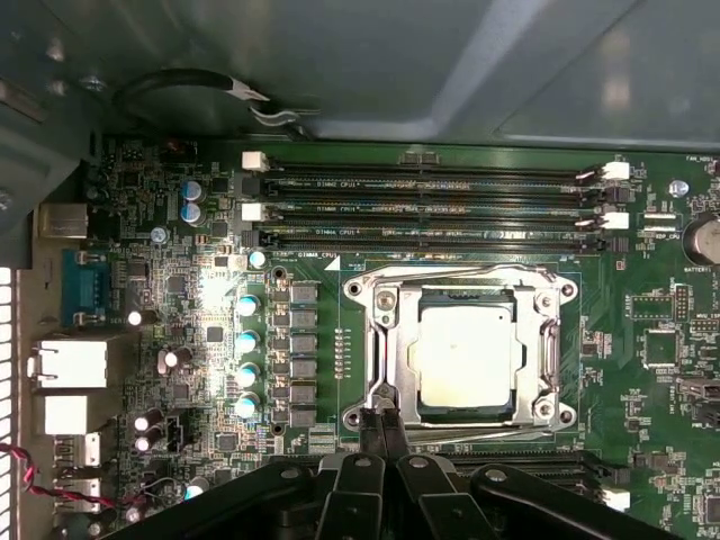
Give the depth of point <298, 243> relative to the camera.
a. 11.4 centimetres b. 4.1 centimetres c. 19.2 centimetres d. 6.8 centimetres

c

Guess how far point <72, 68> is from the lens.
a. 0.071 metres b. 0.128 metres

b

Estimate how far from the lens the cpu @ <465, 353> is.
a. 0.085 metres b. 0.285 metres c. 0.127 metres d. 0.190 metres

d

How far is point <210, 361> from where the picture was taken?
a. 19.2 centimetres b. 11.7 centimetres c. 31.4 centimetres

a

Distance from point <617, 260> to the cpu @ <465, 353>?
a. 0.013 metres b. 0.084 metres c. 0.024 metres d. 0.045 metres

b

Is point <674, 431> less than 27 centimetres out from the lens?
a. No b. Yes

b

